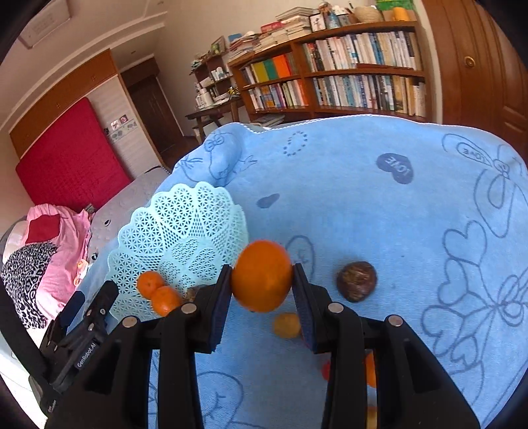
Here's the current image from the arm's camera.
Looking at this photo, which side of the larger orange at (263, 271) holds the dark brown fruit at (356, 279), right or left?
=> Right.
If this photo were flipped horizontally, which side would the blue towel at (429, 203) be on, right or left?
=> Left.
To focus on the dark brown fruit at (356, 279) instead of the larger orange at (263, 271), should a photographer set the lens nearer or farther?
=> Farther.
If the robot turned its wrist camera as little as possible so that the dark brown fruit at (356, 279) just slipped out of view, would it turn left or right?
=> Left.
